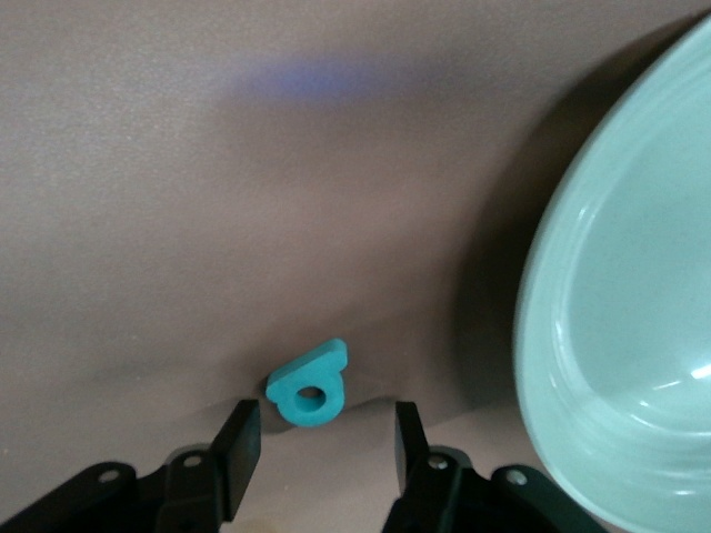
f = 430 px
(1) Estimate depth: the green plate at (622, 333).
Solution: about 0.151 m
(2) From the camera's point of view, is pixel (402, 509) or pixel (464, 348) farther away?
Solution: pixel (464, 348)
(3) If you stretched a string from pixel (402, 509) straight to the green plate at (622, 333), how long would it be?
Solution: about 0.108 m
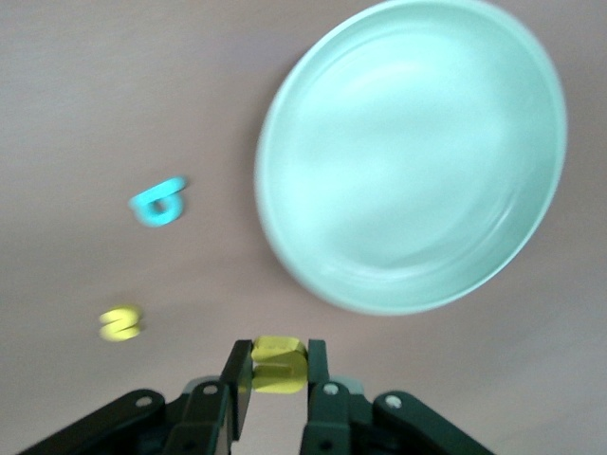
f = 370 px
(4) Estimate depth: the green plate at (416, 153).
Solution: about 0.248 m
(5) From the camera's point of view, is pixel (410, 347) or pixel (453, 97) farther away?
Solution: pixel (410, 347)
(6) If you stretched a string from pixel (453, 97) straight to the green plate at (416, 153), how long would it be?
Solution: about 0.042 m
